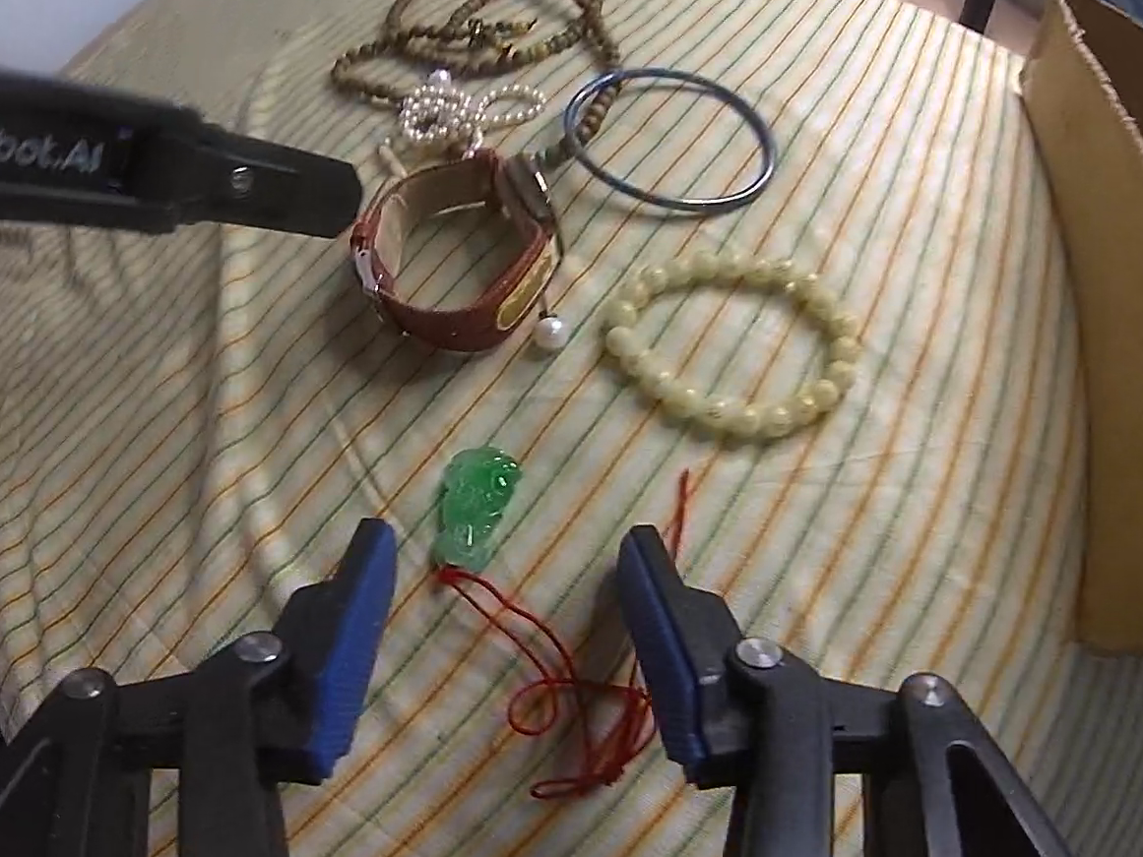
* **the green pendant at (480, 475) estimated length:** 3 cm.
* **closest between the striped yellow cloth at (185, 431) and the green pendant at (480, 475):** The green pendant.
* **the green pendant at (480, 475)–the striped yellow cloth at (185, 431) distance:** 9 cm.
